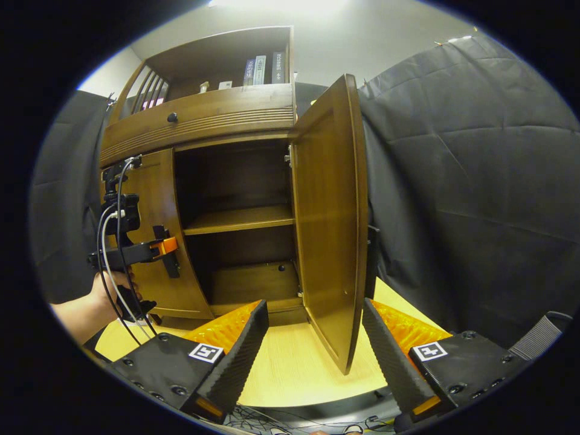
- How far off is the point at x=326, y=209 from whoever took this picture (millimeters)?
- 226 mm
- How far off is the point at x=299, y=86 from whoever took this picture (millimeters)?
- 1115 mm
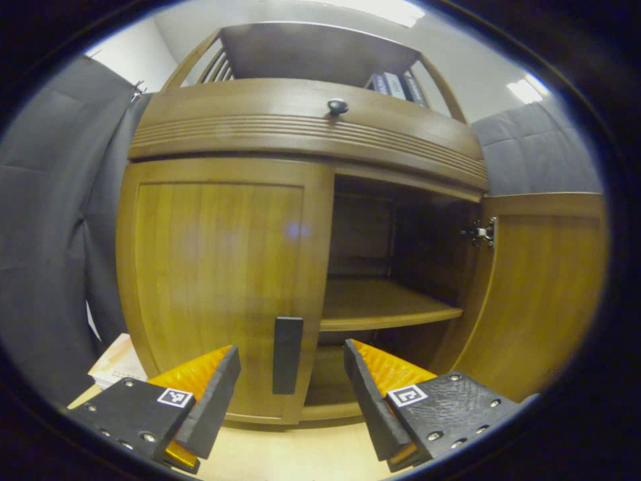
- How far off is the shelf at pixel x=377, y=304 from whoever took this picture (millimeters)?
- 363 mm
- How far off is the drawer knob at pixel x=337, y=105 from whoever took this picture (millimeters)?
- 223 mm
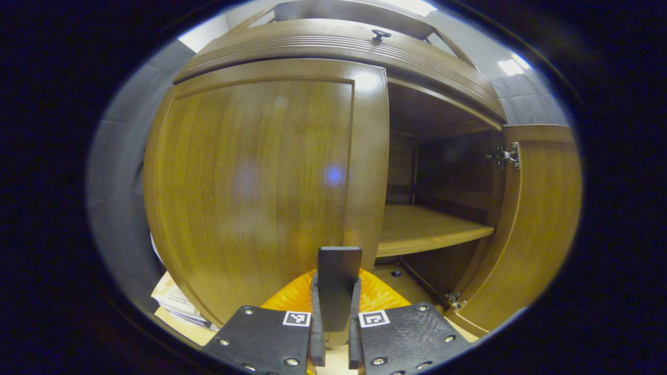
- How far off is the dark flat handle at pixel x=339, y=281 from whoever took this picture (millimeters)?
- 104 mm
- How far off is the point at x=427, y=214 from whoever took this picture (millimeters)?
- 351 mm
